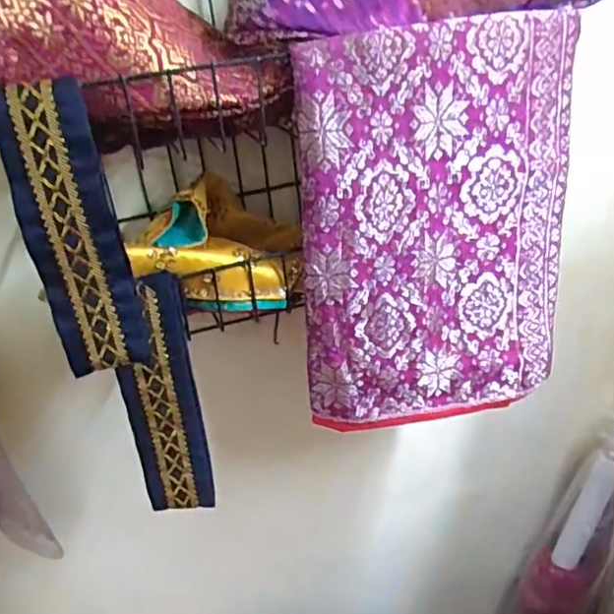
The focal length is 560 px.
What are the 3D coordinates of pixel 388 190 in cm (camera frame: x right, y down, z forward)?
(5.6, -8.1, 39.1)

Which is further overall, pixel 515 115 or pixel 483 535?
pixel 483 535

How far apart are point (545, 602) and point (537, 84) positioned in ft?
2.34

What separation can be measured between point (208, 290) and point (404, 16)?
231mm

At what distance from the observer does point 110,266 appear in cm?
32.9

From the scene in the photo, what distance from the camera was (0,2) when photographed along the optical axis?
0.29 meters

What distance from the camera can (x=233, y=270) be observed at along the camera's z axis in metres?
0.39

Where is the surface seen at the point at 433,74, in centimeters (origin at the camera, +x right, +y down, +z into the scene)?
(8.3, -15.3, 37.3)

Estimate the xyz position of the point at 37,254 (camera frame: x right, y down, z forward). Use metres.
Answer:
(-0.155, -0.030, 0.314)

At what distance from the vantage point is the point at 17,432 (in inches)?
18.96

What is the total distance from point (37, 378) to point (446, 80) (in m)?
0.41

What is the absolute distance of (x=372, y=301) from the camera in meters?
0.42

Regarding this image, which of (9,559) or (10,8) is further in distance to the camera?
(9,559)

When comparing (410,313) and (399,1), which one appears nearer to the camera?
(399,1)

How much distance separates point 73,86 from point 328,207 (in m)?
0.17

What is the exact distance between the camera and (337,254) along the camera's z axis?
393 millimetres

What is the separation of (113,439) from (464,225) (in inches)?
15.37

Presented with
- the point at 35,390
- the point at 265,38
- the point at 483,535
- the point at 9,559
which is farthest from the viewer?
the point at 483,535

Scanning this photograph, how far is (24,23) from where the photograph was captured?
0.29 meters

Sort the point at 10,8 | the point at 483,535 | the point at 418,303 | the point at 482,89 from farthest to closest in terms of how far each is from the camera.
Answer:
1. the point at 483,535
2. the point at 418,303
3. the point at 482,89
4. the point at 10,8

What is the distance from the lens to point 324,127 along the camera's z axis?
1.174 ft

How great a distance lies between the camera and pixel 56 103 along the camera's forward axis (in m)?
0.30

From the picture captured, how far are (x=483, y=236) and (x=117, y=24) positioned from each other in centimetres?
29.0
